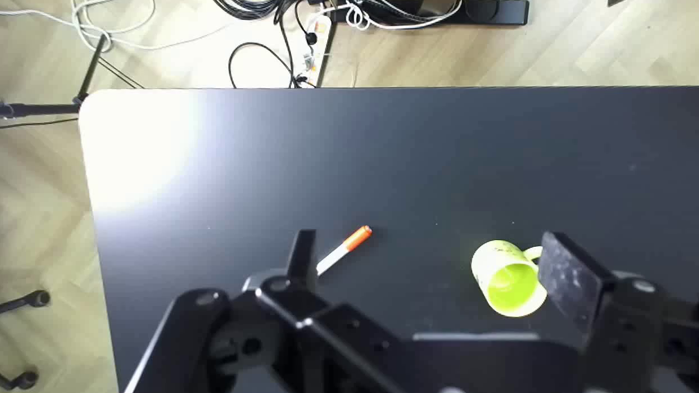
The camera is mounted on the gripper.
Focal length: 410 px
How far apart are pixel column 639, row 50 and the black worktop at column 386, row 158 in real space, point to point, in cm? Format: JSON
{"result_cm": 127.8}
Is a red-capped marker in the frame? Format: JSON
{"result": true}
